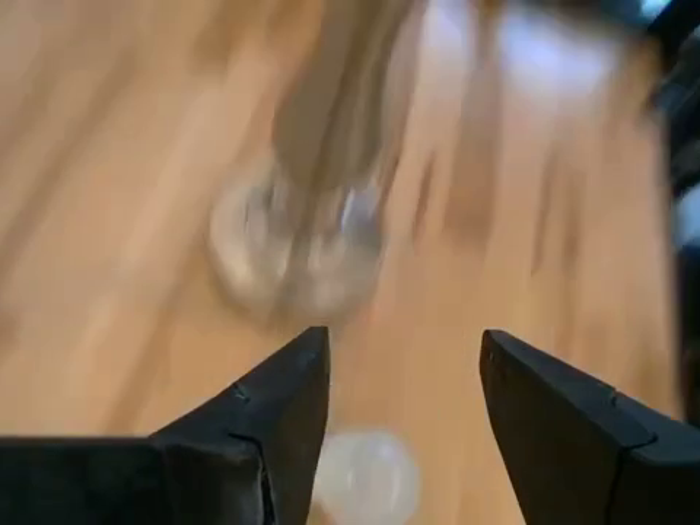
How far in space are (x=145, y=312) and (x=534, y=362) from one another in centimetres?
31.1

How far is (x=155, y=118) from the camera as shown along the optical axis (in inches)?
16.01

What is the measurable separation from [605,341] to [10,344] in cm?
47.4

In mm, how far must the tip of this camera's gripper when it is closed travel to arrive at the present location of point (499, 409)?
28

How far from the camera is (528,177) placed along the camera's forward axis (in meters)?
0.488

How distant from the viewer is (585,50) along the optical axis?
0.607 meters

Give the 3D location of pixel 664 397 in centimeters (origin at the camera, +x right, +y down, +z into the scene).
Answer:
(28.1, 12.1, 41.9)

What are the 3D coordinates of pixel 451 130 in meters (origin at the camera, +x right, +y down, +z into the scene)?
(0.105, -0.137, 0.490)

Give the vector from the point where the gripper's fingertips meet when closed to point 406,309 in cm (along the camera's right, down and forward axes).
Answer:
(3.7, 1.9, 28.1)

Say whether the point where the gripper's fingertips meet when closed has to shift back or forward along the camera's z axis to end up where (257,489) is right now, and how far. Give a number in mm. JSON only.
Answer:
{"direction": "back", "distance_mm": 53}

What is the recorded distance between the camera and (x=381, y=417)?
0.348m

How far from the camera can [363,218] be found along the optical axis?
41.8 centimetres

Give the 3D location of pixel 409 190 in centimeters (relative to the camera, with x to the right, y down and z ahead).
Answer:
(5.5, -6.8, 44.4)

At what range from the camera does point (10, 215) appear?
0.340 metres

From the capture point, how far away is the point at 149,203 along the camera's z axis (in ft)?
1.221

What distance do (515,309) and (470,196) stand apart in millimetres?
118

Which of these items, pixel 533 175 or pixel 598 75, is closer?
pixel 533 175

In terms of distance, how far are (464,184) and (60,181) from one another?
0.351m

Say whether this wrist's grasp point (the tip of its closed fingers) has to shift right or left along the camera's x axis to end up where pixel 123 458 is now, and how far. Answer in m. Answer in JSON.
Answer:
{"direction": "left", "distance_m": 0.027}

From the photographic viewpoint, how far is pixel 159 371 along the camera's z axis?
0.324 m

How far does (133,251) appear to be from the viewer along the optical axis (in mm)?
352

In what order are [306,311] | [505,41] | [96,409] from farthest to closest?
[505,41] > [306,311] > [96,409]

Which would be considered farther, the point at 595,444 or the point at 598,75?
the point at 598,75

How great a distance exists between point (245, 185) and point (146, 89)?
0.129 m

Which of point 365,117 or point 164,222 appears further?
point 365,117

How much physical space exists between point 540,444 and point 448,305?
334 mm

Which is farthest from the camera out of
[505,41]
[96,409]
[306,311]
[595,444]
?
[505,41]
